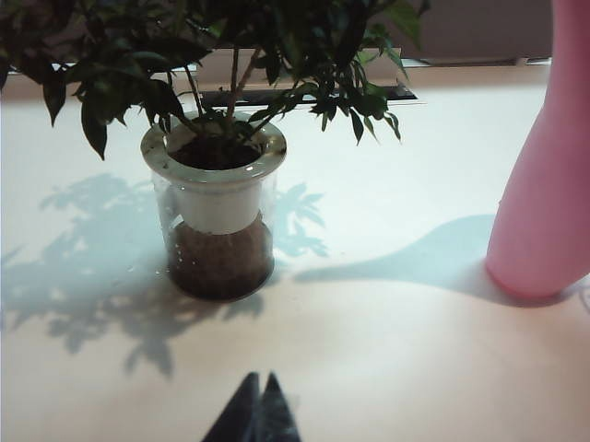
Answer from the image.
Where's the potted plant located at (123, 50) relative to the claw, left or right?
My answer: left.
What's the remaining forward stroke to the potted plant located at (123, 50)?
Something like 14.6 cm.
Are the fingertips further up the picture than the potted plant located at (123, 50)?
No.
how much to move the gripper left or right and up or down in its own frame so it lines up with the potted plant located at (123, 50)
Move 7.6 cm to the left and 5.4 cm up.
